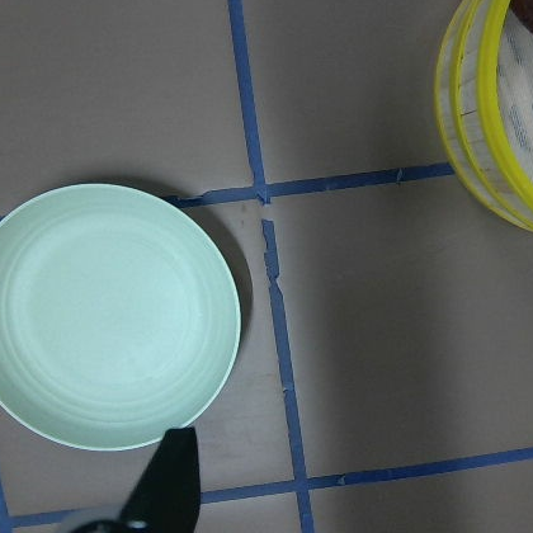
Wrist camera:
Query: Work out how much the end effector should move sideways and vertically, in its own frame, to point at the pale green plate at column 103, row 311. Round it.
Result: The gripper should go 19 centimeters to the left and 4 centimeters down.
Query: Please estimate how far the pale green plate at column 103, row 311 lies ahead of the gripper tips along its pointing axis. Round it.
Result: That'd be 29 centimeters.
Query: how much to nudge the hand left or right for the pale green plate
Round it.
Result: That's 19 centimeters to the left.
